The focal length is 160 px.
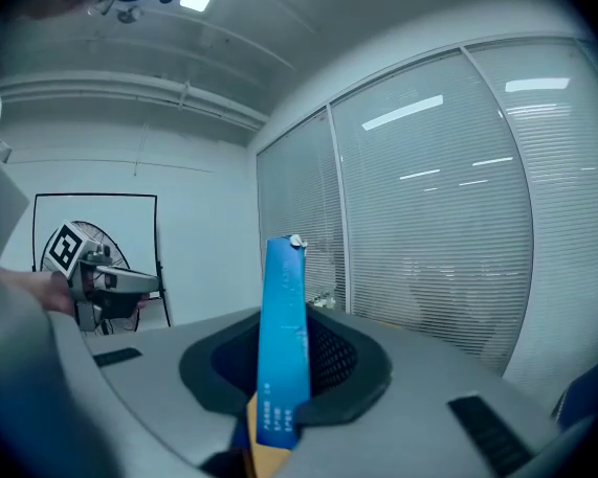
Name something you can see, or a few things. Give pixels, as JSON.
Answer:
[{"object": "package", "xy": [283, 333]}]

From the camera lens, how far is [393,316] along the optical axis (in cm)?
90.7

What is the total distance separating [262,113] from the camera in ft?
5.387

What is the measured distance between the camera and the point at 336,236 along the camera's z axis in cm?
119.0

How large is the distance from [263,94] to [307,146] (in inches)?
57.22

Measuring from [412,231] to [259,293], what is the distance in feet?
6.175

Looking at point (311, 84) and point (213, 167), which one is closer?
point (311, 84)

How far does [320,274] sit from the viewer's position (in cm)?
131.2

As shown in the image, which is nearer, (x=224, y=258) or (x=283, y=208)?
(x=283, y=208)

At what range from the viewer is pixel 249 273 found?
1974 millimetres

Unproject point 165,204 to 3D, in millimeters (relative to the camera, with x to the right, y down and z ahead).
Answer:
(-1420, -353, 1347)

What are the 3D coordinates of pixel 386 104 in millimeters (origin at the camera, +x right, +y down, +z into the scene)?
(623, -924, 795)

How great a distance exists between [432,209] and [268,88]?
8.112ft

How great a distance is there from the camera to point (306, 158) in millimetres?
1337

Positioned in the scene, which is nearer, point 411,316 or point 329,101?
point 411,316

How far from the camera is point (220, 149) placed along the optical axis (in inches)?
69.68

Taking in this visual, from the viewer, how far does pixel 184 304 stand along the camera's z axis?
143.7 cm

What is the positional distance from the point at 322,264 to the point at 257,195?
1237 millimetres
